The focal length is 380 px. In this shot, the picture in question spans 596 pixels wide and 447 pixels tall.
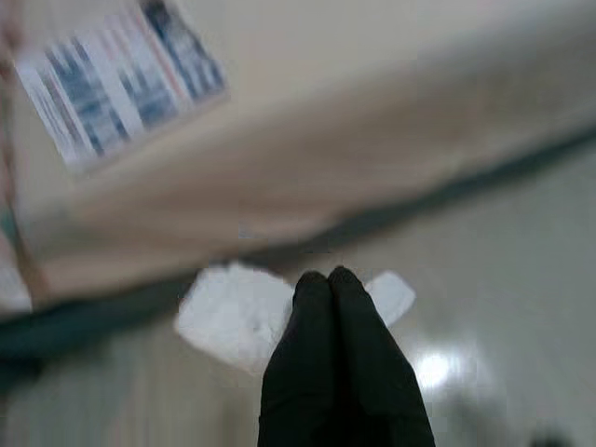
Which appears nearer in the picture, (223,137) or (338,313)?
(338,313)

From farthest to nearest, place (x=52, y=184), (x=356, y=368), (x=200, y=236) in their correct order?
1. (x=200, y=236)
2. (x=52, y=184)
3. (x=356, y=368)

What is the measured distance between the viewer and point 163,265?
1.708 feet

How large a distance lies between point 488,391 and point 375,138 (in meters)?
0.452

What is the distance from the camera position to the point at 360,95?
41.0 cm

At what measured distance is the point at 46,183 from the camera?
1.320 feet

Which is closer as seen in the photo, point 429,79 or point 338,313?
point 338,313

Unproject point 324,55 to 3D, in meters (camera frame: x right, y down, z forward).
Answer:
(0.026, -0.181, 0.412)

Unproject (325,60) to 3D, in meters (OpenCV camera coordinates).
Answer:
(0.026, -0.174, 0.408)

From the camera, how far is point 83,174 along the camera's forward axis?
15.81 inches

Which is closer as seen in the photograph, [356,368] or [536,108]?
[356,368]

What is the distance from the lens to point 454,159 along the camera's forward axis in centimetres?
53.9

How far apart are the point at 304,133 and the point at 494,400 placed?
0.518m

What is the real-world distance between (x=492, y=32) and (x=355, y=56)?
0.150m

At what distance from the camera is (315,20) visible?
1.431 feet

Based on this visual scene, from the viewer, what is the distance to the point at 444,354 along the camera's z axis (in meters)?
0.633

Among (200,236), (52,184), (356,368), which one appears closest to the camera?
(356,368)

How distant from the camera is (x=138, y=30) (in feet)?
1.453

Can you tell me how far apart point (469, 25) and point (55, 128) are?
1.537 ft

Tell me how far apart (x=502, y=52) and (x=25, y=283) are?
628 millimetres

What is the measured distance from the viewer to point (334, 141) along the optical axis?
44.6cm

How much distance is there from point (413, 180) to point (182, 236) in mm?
327

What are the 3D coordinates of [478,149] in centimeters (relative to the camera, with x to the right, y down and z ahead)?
(25.4, -10.4, 54.0)
